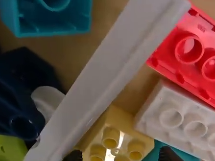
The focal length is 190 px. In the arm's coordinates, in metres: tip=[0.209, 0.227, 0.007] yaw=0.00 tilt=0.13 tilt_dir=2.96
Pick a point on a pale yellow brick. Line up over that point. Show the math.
Pale yellow brick: at (127, 148)
Going straight down, the gripper lands at: (123, 140)
Offset right in the picture ≈ 0.002 m
Offset up in the picture ≈ -0.006 m
Picture right, in the arm's axes = (cos(yaw), sin(yaw)) = (cos(0.00), sin(0.00)) = (1.000, 0.000)
Picture up, in the arm's axes = (-sin(yaw), cos(yaw)) = (0.000, 1.000)
Move = offset right × picture right + offset up × picture up = 0.002 × (1.000, 0.000) + (-0.006) × (0.000, 1.000) = (0.002, -0.006) m
Goal = tip + move = (0.209, 0.227) + (0.002, -0.006) = (0.211, 0.221) m
Distance to move = √(0.002² + (-0.006)²) = 0.006 m
Already lined up (within 0.02 m)? 0.006 < 0.02, so yes
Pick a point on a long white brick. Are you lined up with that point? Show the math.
Long white brick: at (194, 128)
Going straight down, the gripper lands at: (123, 140)
Offset right in the picture ≈ 0.039 m
Offset up in the picture ≈ 0.005 m
Picture right, in the arm's axes = (cos(yaw), sin(yaw)) = (cos(0.00), sin(0.00)) = (1.000, 0.000)
Picture up, in the arm's axes = (-sin(yaw), cos(yaw)) = (0.000, 1.000)
Move = offset right × picture right + offset up × picture up = 0.039 × (1.000, 0.000) + 0.005 × (0.000, 1.000) = (0.039, 0.005) m
Goal = tip + move = (0.209, 0.227) + (0.039, 0.005) = (0.248, 0.232) m
Distance to move = √(0.039² + 0.005²) = 0.039 m
Lined up (within 0.02 m)? 0.039 ≥ 0.02, so no
